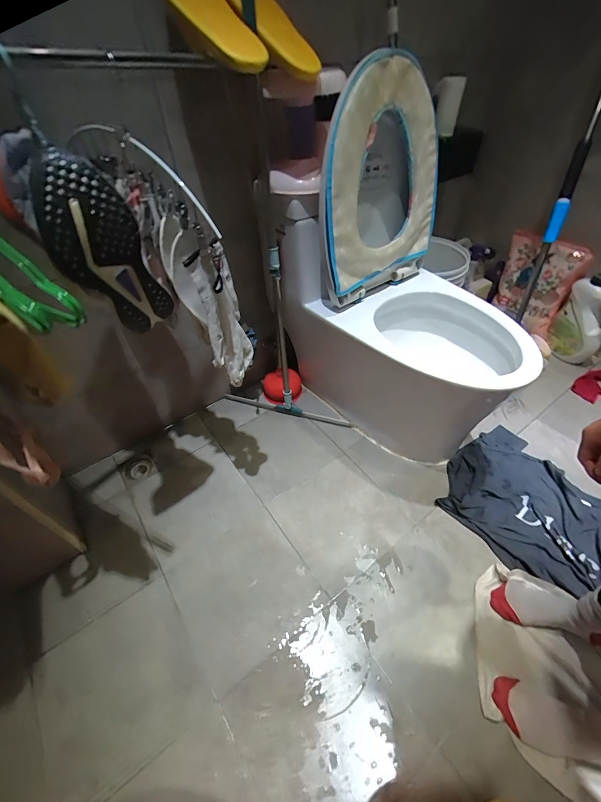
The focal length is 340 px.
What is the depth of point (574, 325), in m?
1.190
